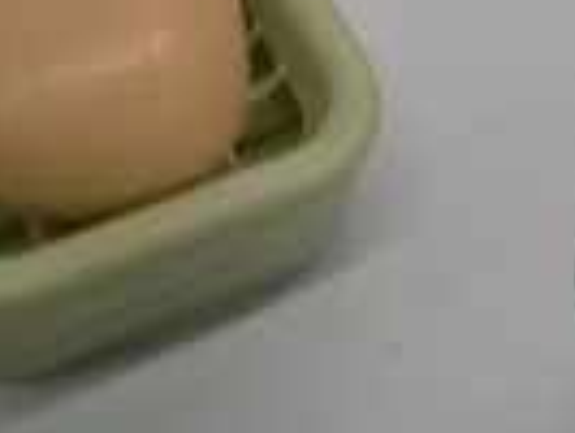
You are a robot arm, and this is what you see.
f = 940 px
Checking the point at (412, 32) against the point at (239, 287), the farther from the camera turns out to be the point at (412, 32).
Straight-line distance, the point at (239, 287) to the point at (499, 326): 4.6 centimeters.
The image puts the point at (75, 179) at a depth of 13.8 centimeters.
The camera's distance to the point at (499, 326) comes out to 17.6 centimeters.
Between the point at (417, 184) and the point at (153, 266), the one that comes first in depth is the point at (153, 266).
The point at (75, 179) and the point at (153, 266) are 1.8 centimeters apart.
